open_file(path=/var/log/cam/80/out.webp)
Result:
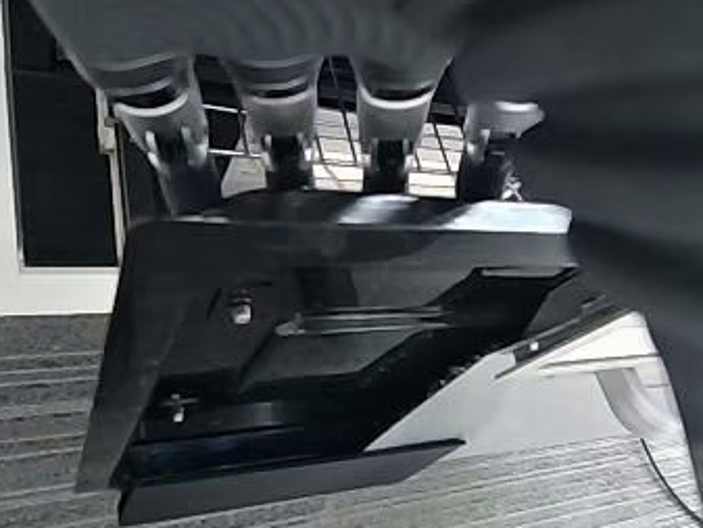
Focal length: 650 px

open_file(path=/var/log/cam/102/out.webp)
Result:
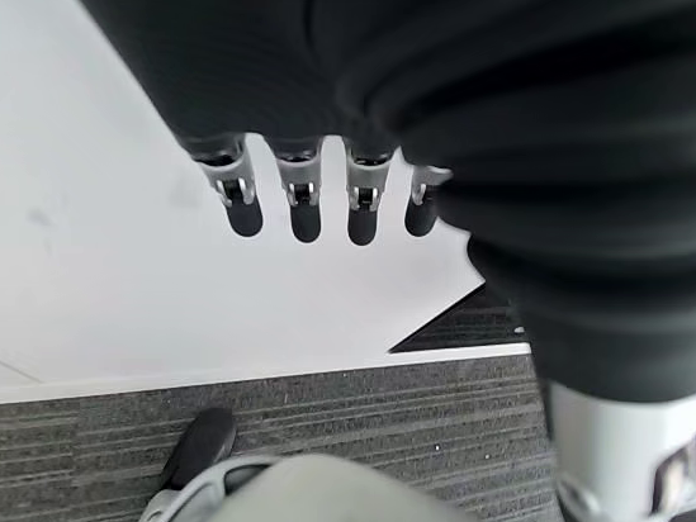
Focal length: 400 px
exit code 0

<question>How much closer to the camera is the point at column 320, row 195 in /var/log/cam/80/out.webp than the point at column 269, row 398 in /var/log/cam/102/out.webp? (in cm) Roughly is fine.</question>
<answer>45 cm</answer>
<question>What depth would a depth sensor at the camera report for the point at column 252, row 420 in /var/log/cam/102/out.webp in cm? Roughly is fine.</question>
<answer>59 cm</answer>
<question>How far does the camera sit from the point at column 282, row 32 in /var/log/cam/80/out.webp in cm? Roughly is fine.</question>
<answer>8 cm</answer>
